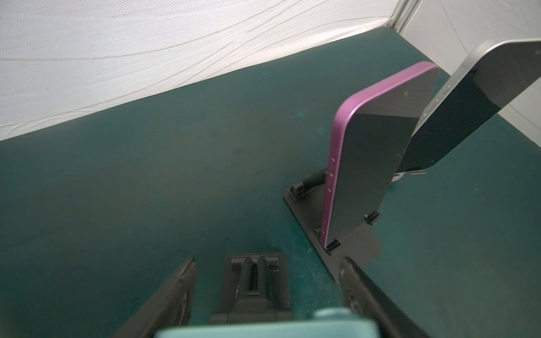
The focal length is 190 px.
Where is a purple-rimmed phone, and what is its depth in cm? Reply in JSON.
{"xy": [376, 119], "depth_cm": 9.7}
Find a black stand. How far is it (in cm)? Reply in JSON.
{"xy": [262, 299], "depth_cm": 11.9}
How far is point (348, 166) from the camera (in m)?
0.110
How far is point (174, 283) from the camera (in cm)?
7.5
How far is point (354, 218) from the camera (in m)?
0.174
